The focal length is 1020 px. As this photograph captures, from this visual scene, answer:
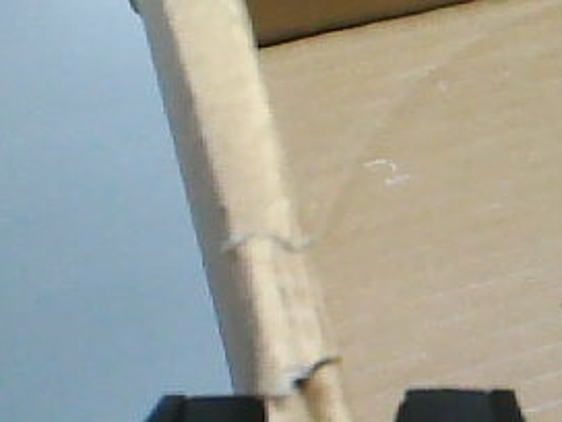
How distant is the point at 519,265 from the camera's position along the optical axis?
1.035ft

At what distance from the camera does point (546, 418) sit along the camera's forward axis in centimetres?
29.5

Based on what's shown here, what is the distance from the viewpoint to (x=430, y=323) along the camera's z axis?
30.6cm

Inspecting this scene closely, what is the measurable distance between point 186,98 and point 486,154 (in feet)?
0.771

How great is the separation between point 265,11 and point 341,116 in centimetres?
4.3

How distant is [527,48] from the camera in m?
0.352

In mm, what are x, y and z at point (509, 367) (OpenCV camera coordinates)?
(67, 46, 299)

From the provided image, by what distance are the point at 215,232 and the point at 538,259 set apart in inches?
8.83

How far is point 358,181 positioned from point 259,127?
22.2 cm

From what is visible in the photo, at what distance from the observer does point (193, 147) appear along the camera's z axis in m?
0.116

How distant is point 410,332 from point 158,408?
0.683 ft

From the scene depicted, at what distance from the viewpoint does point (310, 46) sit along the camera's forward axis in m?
0.352

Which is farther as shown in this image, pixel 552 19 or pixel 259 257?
pixel 552 19

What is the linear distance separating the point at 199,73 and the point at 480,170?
0.232m

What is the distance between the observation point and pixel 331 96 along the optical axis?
1.124ft

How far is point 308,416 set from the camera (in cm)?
9.5

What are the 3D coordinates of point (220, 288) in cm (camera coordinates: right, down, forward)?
(-0.7, 0.9, 11.6)

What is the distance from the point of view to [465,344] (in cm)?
30.2

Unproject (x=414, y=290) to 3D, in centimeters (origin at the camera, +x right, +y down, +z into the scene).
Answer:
(4.1, 2.4, 31.2)
